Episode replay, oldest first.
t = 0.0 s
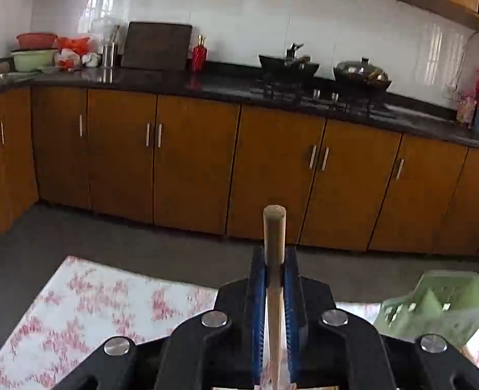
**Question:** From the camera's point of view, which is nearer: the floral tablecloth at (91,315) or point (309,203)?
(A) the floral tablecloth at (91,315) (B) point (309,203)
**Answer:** A

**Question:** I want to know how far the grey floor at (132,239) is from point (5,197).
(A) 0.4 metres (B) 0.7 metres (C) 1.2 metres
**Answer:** B

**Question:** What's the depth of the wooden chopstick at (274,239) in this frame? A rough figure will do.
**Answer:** 0.1 metres

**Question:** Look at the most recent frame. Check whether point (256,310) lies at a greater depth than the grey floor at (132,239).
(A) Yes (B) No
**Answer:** B

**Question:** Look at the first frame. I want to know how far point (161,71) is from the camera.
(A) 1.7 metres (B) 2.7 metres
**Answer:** A

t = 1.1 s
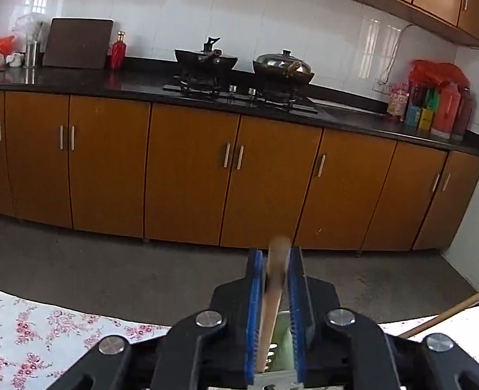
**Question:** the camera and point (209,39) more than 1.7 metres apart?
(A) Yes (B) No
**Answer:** B

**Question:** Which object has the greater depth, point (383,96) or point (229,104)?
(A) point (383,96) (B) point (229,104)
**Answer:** A

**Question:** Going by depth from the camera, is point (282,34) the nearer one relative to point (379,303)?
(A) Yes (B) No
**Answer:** B

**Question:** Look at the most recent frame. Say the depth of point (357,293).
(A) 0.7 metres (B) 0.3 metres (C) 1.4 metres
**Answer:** C

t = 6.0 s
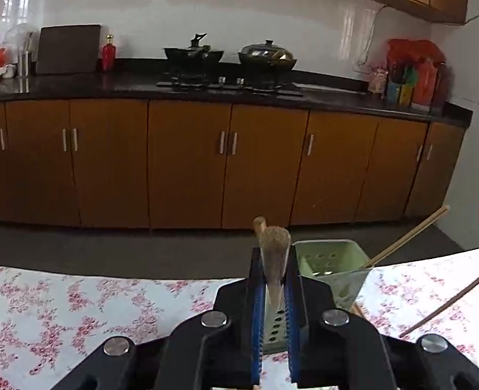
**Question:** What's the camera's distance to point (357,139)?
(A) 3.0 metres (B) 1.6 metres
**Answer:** B

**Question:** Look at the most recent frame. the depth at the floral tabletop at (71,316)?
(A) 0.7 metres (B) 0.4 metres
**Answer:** B

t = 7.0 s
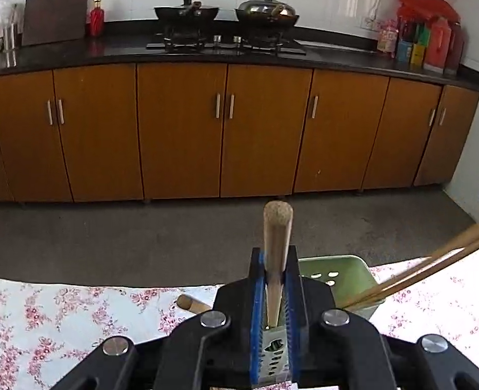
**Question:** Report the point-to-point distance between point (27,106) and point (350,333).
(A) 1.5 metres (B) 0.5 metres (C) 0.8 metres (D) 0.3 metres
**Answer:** A

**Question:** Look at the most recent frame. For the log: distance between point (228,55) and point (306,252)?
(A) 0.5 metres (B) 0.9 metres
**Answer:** B

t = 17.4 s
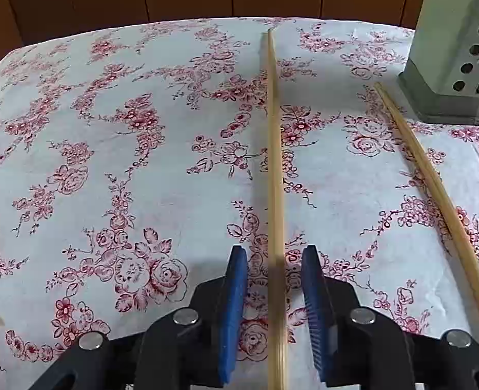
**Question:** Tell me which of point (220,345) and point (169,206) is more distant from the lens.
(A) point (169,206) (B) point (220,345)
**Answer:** A

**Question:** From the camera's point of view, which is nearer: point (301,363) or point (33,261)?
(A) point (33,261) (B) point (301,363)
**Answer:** B

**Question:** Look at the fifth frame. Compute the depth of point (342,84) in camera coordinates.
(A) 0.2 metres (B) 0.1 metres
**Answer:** A

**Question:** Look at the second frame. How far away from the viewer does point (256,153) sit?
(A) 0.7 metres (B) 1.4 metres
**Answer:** B

